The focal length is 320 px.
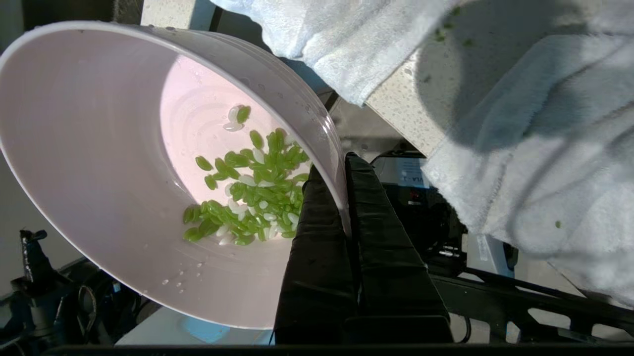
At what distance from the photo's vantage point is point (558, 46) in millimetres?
241

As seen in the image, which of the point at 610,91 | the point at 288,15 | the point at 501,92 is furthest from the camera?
the point at 288,15

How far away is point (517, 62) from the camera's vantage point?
269 millimetres

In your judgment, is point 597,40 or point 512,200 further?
point 512,200

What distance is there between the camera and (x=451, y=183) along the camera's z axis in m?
0.332

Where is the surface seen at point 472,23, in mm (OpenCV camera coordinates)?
(138, -138, 275)

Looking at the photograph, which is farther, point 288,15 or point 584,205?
point 288,15

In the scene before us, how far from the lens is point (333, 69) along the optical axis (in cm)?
35.8

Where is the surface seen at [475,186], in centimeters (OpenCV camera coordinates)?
(16.0, 0.6, 31.4)

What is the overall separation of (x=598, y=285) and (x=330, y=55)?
350mm

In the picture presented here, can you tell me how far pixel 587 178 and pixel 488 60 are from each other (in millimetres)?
131

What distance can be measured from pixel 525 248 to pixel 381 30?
0.261 meters

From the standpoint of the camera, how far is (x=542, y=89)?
9.84 inches

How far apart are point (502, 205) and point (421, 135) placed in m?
0.107

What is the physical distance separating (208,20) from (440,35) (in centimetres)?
33.0

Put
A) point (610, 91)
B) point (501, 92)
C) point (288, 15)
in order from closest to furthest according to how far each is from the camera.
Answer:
point (610, 91) < point (501, 92) < point (288, 15)

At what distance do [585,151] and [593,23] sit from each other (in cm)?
9.8

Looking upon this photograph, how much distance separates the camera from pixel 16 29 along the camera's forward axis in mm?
751

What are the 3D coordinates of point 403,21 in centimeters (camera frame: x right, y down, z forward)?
(8.4, -15.3, 30.2)

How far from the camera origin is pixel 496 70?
0.280 m

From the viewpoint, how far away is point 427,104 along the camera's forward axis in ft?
1.060

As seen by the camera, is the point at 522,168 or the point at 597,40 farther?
the point at 522,168

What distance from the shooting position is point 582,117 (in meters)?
0.243
